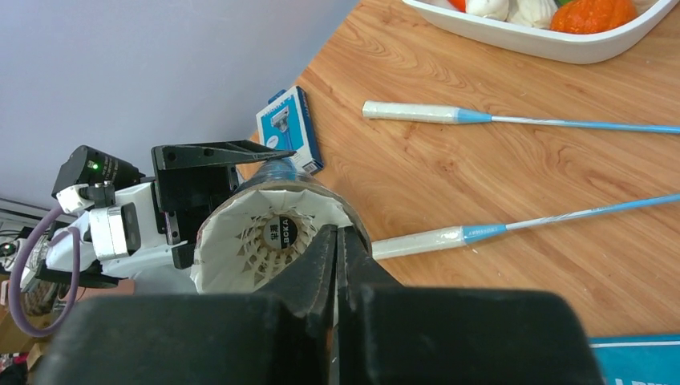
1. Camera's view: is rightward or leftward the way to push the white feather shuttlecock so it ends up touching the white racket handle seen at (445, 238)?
rightward
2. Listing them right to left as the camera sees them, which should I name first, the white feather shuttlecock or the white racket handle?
the white racket handle
